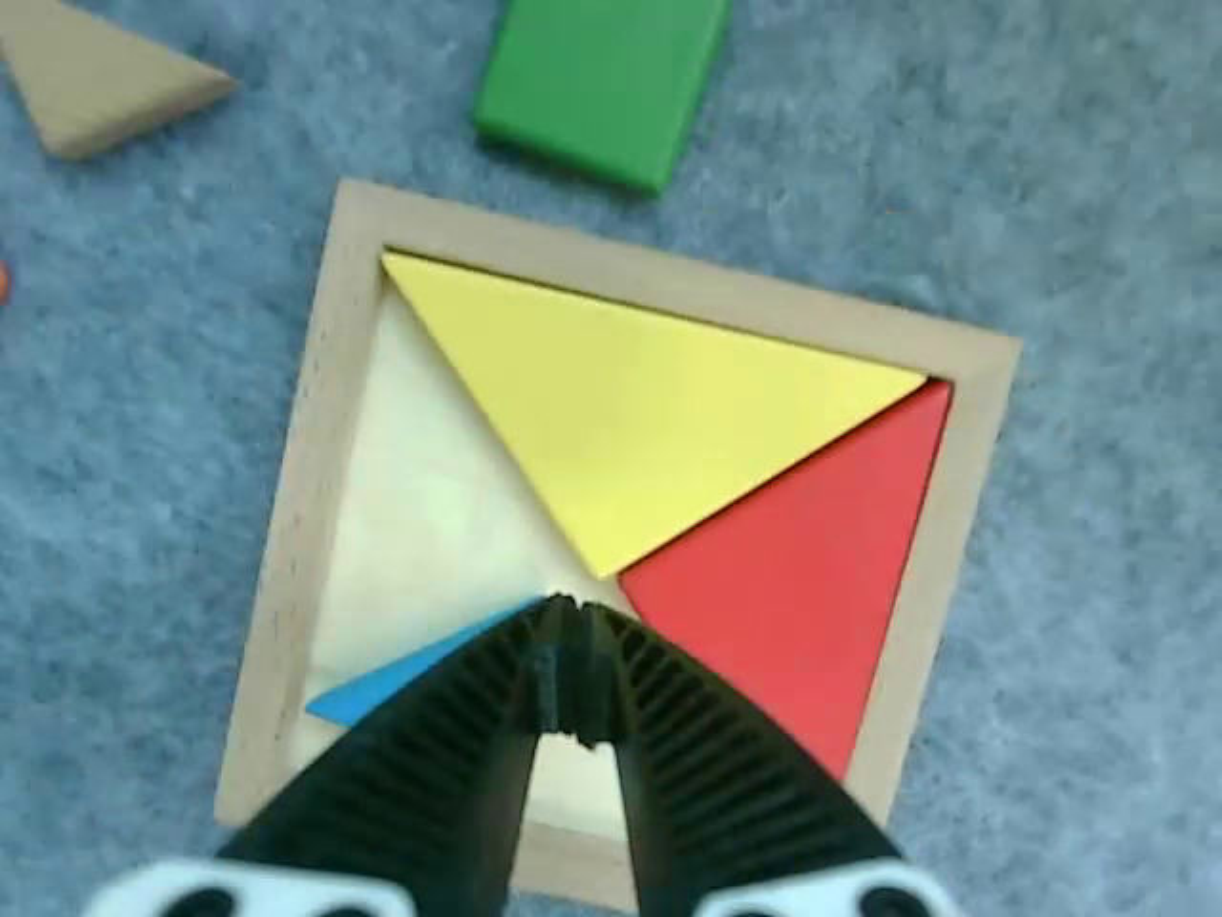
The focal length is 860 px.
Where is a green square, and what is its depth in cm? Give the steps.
Pixel: (602, 75)
Endpoints: (495, 34), (699, 103)
Span in the image = √((699 − 495)² + (103 − 34)²) = 215 px
Physical span ≈ 3.6 cm
Depth = focal length × physical span / span in the image = 860 × 3.6 / 215 = 14.4 cm
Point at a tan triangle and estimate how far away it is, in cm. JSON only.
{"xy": [98, 75], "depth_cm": 14.4}
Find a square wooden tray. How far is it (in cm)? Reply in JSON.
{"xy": [300, 514], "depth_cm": 15.5}
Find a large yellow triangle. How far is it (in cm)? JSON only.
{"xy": [638, 413], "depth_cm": 15.0}
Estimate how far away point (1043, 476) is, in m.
0.162
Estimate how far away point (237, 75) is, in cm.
15.3
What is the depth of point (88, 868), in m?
0.169
